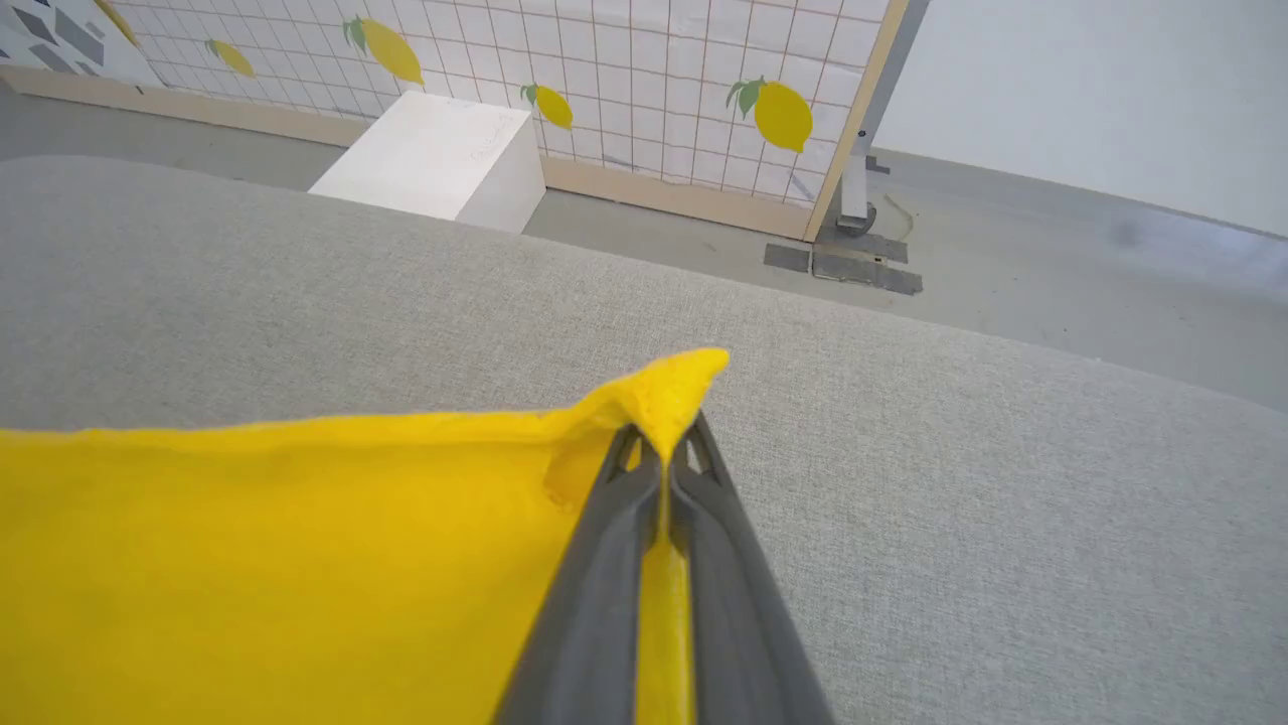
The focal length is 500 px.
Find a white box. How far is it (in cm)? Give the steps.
Position in the image: (440, 162)
Endpoints: (358, 140), (542, 176)
Size in pixels = √((542 - 358)² + (176 - 140)²) = 187 px
Physical size ≈ 27.3 cm
Distance = focal length × physical size / size in pixels = 500 × 27.3 / 187 = 73.0 cm
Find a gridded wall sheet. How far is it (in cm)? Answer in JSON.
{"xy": [686, 92], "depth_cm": 66.5}
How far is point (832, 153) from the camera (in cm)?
68.2
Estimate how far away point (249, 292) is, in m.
0.28
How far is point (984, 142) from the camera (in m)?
0.77
